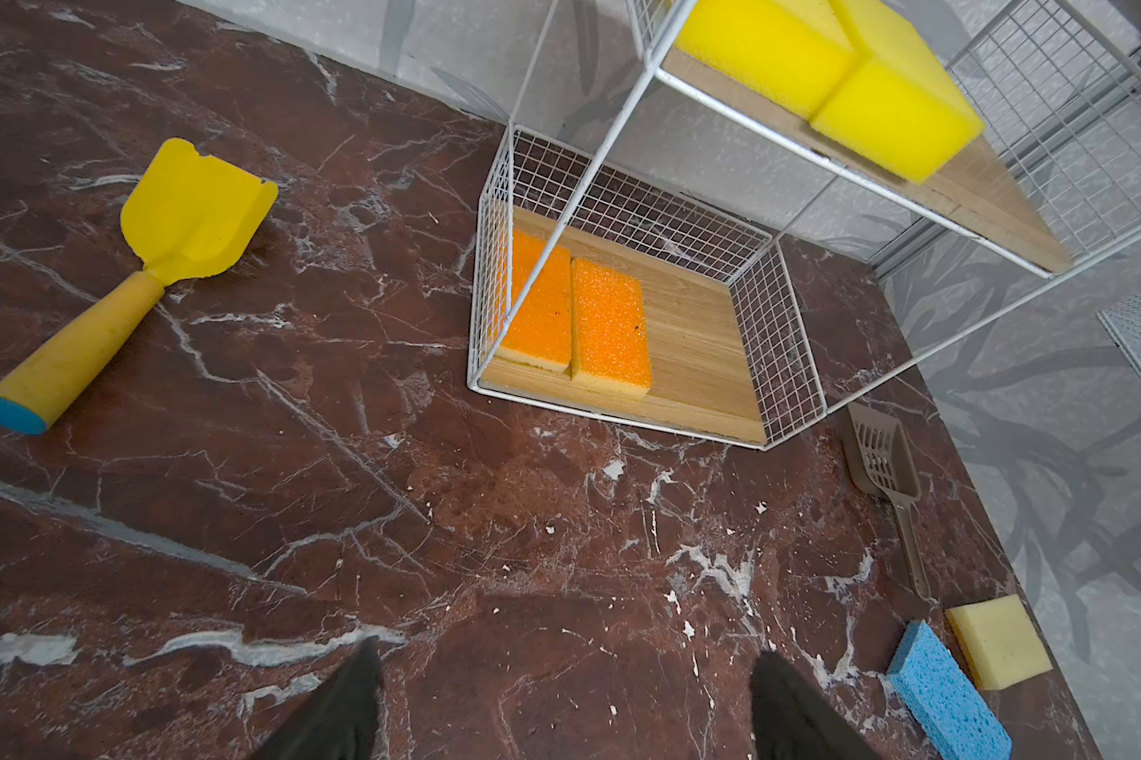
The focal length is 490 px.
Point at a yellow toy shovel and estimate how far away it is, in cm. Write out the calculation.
Pixel: (195, 211)
Edges: (35, 434), (227, 163)
Apparent span = √((227 - 35)² + (434 - 163)²) = 332 px
Actual span ≈ 19.7 cm
Depth = focal length · actual span / apparent span = 490 · 19.7 / 332 = 29.1 cm
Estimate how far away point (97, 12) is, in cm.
37.5
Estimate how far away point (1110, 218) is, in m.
0.60
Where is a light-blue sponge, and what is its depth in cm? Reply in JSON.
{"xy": [947, 705], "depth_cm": 43.3}
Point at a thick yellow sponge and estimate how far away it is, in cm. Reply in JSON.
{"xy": [996, 632], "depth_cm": 49.8}
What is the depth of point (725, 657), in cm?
37.3
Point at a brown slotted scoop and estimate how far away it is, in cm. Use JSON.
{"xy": [874, 445], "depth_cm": 57.8}
